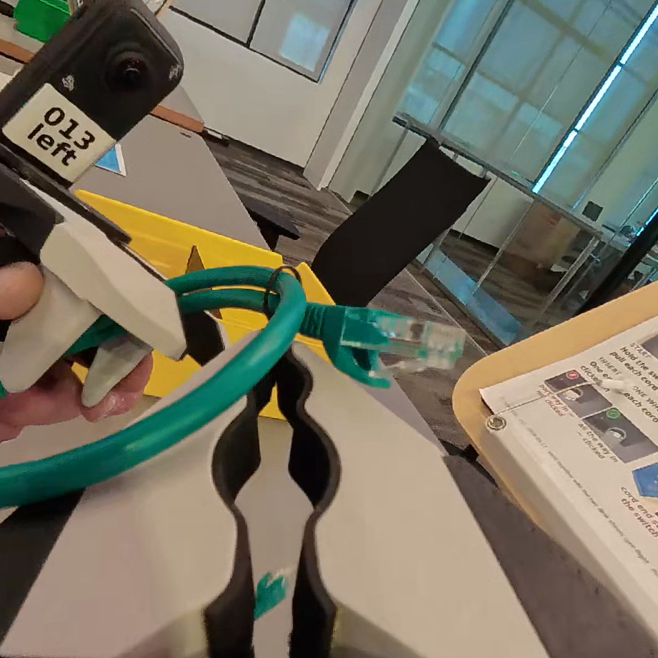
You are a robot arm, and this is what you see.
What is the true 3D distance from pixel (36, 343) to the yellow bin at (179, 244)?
About 49.4 cm

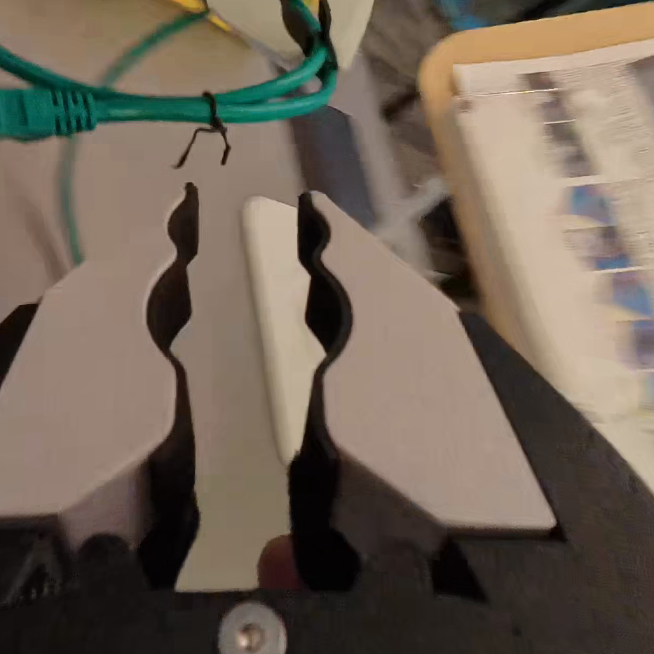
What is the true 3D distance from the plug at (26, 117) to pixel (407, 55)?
About 310.4 cm

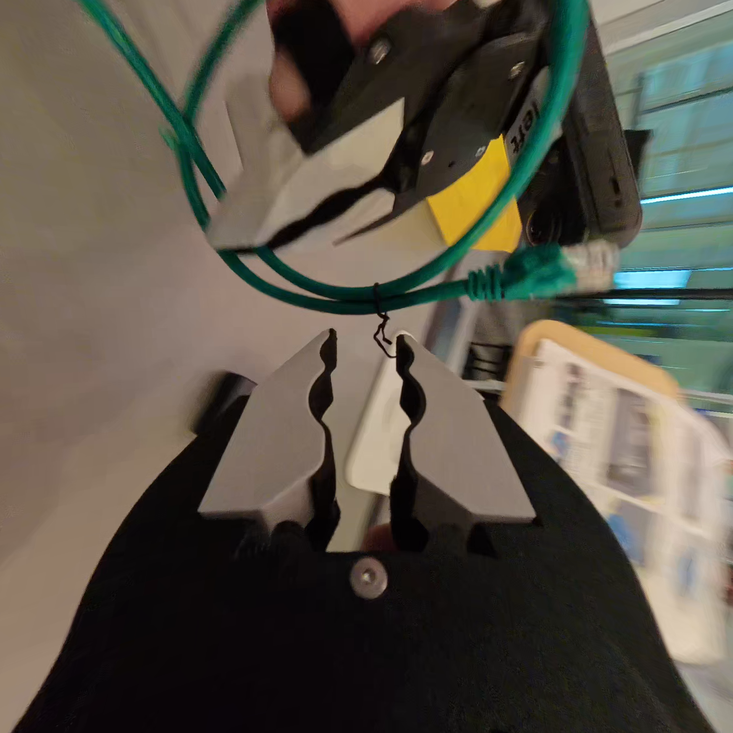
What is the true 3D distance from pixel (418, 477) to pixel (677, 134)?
About 642.4 cm

